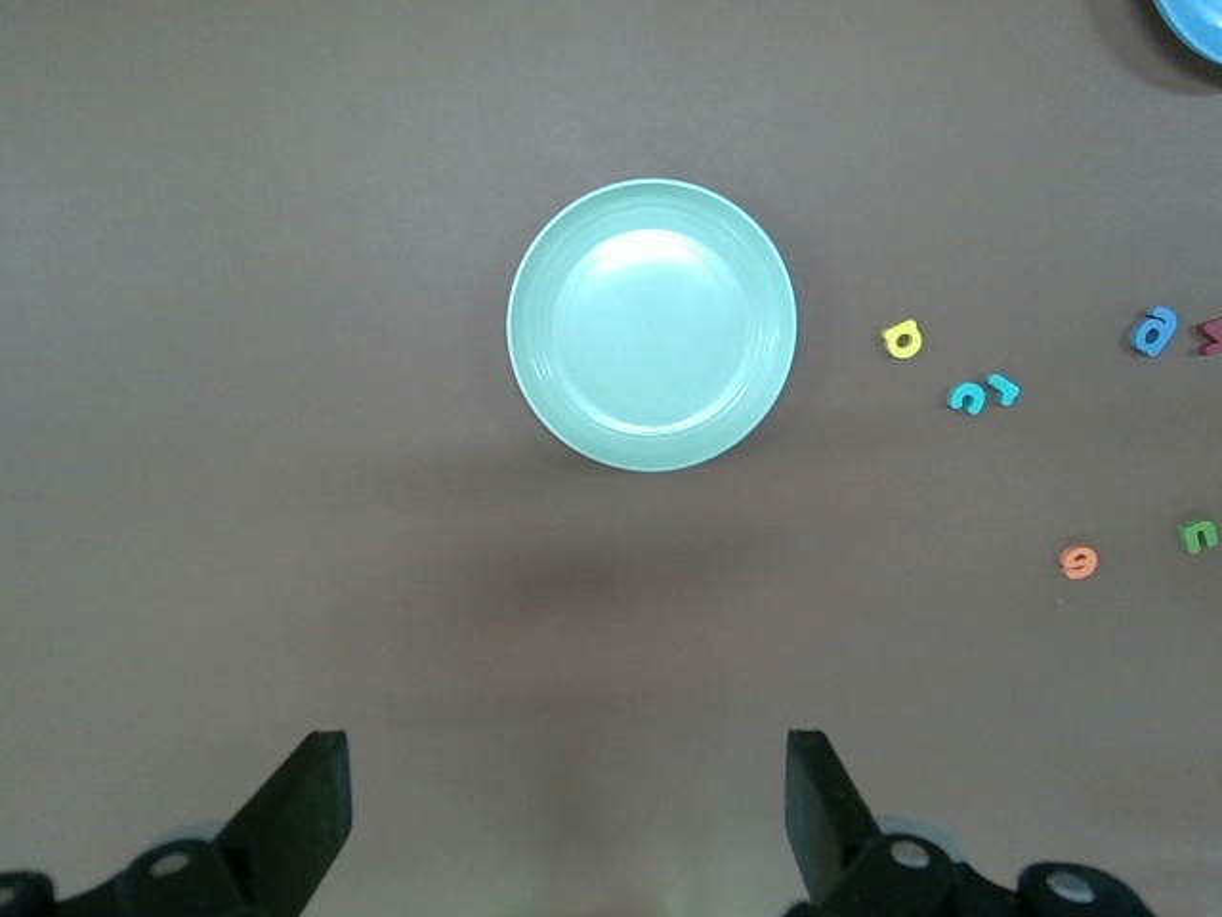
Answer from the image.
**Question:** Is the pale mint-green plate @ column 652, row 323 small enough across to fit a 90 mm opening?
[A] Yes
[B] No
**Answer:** [B]

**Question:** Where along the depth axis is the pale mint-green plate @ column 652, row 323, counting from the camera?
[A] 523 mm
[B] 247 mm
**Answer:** [A]

